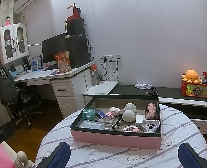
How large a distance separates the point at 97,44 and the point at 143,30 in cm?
59.6

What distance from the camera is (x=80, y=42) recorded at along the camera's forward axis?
1.483 meters

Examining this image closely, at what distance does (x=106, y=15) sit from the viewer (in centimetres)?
145.2

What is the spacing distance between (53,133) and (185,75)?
131.2 centimetres

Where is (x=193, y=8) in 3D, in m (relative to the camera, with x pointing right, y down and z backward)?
(0.927, -0.923, -1.003)

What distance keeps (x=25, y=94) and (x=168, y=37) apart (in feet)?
6.883

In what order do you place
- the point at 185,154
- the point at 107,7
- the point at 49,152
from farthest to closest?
the point at 107,7 > the point at 49,152 > the point at 185,154

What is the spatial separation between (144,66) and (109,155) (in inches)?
52.11

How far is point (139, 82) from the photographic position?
158.4cm

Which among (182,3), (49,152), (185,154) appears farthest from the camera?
(182,3)

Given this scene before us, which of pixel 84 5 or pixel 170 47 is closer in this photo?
pixel 170 47

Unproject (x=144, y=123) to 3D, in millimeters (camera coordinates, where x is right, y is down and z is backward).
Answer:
(122, 119, -362)

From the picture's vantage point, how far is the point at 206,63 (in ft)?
3.741

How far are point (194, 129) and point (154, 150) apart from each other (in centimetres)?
17.6

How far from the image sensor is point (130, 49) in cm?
149.3

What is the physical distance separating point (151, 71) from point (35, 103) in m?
1.838

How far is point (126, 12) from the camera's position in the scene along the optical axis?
1.344 meters

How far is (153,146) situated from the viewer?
312mm

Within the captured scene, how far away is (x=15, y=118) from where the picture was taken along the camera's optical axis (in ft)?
6.732

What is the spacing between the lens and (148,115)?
0.400 m

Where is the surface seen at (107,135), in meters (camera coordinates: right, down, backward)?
(0.010, 0.144, -0.347)

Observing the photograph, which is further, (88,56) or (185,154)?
(88,56)

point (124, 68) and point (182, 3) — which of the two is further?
point (124, 68)
